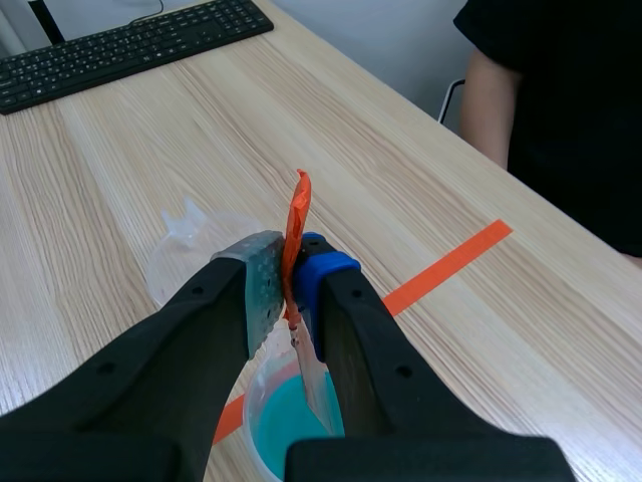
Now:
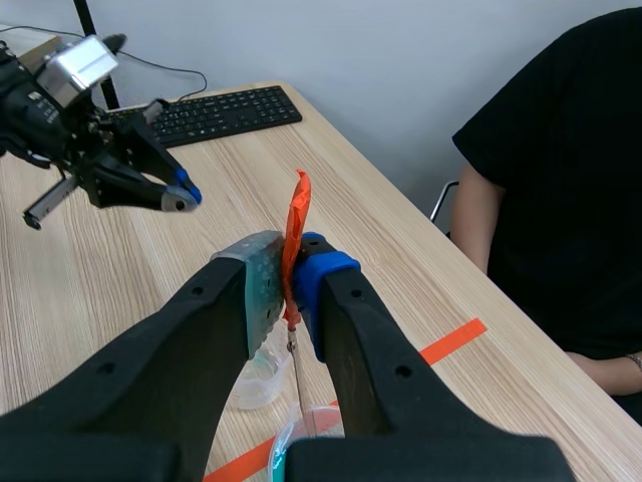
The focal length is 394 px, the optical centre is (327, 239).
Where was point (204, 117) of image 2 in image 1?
[159, 39]
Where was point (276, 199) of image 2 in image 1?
[252, 119]
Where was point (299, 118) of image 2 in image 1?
[270, 27]
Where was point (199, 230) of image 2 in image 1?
[163, 161]
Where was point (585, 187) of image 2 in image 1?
[624, 43]
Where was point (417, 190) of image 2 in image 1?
[419, 102]
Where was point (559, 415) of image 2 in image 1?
[609, 317]
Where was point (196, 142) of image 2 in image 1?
[153, 67]
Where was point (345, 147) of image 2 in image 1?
[327, 51]
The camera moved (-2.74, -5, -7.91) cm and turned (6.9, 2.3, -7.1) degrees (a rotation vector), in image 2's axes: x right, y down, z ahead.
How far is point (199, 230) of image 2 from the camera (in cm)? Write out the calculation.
Same point in image 1: (163, 161)
Lens distortion: small
Without the rotation = (163, 161) rotated by (-6.9, -2.3, 7.1) degrees = (156, 188)
Parallax in x = 156 - 199 = -43 px
Pixels from centre = 156 - 327 = -171 px
Depth = (focal length * move right - pixels from centre * move ahead) / parallax = (394 * (-2.74) - (-171) * (-7.91)) / (-43) = (-1079.56 - 1352.61) / (-43) = -2432.17 / (-43) = 56.6 cm
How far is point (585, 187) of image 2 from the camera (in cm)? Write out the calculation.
Same point in image 1: (624, 43)
Lens distortion: small
Without the rotation = (624, 43) rotated by (-6.9, -2.3, 7.1) degrees = (605, 137)
Parallax in y = 137 - 187 = -50 px
Pixels from centre = 137 - 239 = -102 px
Depth = (focal length * move down - pixels from centre * move ahead) / parallax = (394 * (-5) - (-102) * (-7.91)) / (-50) = (-1970 - 806.82) / (-50) = -2776.82 / (-50) = 55.5 cm
